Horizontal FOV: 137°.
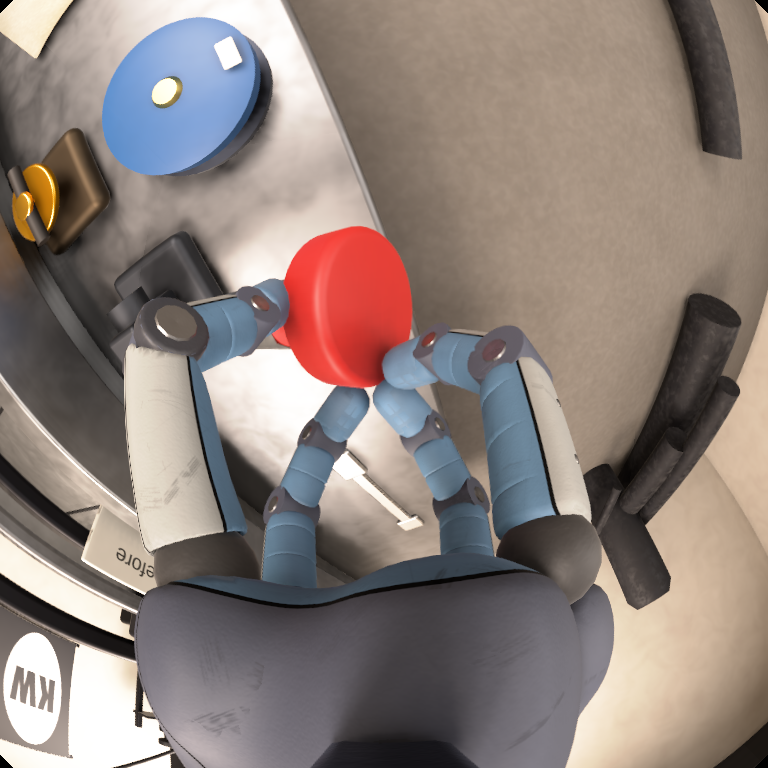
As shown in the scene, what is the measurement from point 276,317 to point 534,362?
73mm

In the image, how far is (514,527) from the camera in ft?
0.15

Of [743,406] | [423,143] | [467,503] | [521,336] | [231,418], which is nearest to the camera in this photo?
[521,336]

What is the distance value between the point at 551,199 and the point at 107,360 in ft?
5.10

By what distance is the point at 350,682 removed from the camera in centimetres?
2.0

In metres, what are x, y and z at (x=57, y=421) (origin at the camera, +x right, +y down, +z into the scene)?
(-0.390, 0.045, 0.240)

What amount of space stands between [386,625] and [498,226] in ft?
4.60

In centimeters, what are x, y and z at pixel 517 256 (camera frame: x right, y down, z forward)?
(58.4, -55.8, 124.9)

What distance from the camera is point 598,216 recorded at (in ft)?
3.71

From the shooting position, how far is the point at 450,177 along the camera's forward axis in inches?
40.35

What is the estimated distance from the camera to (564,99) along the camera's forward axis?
2.608 ft

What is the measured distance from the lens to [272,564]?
92 mm

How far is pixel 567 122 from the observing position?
0.86 metres

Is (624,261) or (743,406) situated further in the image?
(743,406)

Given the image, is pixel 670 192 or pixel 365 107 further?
pixel 670 192

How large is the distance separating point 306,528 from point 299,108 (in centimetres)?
38.6

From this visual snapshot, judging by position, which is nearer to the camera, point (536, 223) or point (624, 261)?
point (536, 223)

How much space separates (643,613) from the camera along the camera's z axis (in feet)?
6.93

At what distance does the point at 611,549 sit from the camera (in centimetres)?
201.0

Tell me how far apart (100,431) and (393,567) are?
1.534ft

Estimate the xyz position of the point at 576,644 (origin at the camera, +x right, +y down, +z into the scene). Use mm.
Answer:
(24, 32, 25)

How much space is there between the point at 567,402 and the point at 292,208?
2.06 meters

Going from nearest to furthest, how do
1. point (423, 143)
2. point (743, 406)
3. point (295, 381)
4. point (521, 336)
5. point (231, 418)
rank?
1. point (521, 336)
2. point (295, 381)
3. point (231, 418)
4. point (423, 143)
5. point (743, 406)
